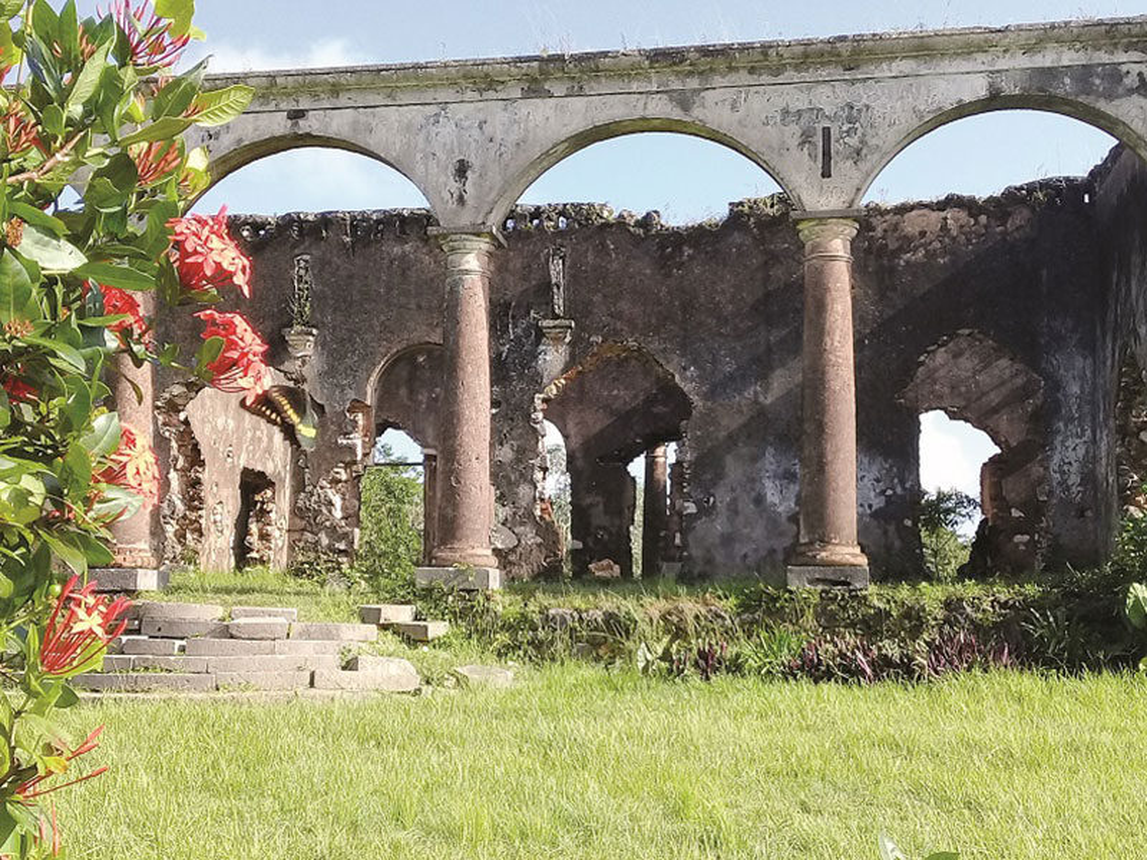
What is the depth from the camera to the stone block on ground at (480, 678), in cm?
777.0
